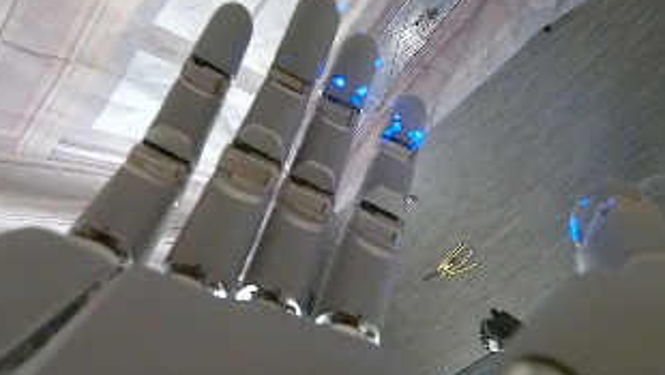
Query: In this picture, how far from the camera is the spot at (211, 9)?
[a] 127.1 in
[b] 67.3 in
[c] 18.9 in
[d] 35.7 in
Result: c
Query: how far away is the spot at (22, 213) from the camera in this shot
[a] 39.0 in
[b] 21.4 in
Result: b
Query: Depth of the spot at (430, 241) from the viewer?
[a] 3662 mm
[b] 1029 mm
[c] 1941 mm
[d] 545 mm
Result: c
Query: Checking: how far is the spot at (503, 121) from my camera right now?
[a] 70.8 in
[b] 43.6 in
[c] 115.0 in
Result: a
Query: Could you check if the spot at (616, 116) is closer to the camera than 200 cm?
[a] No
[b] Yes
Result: b
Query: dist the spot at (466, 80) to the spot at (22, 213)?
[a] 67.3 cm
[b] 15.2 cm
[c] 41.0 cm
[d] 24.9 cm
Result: a
